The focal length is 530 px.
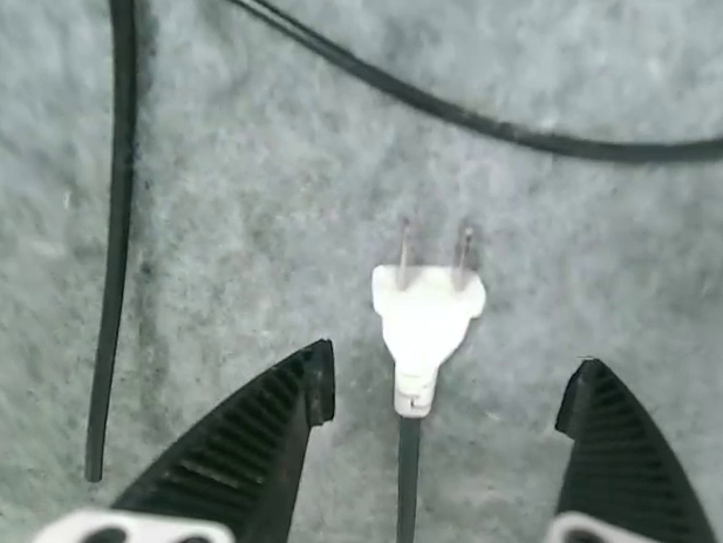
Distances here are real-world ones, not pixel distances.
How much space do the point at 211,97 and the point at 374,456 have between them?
105 millimetres

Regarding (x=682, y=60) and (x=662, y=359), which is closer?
(x=682, y=60)

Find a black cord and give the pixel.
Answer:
(406, 486)

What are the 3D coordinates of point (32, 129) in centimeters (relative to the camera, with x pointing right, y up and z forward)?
(-7.4, 3.2, 12.1)

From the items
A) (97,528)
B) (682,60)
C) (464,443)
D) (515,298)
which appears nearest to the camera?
(97,528)

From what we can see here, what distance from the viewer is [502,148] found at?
4.41 inches

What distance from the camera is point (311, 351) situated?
0.427 ft

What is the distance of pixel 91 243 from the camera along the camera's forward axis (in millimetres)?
132

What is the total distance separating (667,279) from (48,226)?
0.15m

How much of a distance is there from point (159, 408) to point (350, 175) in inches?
3.50

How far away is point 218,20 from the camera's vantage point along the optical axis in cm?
10.7

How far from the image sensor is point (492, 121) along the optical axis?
109 millimetres

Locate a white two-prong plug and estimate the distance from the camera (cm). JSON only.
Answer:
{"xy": [425, 314], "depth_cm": 12.9}

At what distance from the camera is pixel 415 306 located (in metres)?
0.13

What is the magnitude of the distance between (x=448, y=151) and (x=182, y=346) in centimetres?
8.6

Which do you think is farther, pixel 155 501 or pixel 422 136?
pixel 422 136

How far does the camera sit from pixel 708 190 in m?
0.11

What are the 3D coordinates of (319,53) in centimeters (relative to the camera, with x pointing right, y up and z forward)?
(-0.8, 4.4, 10.7)

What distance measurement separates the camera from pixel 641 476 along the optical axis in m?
0.08
